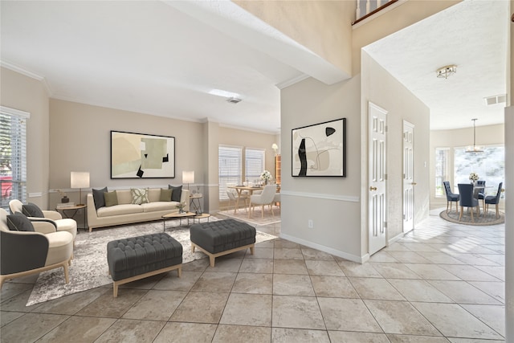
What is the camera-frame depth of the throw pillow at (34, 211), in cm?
312.7
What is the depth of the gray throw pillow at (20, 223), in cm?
240.4
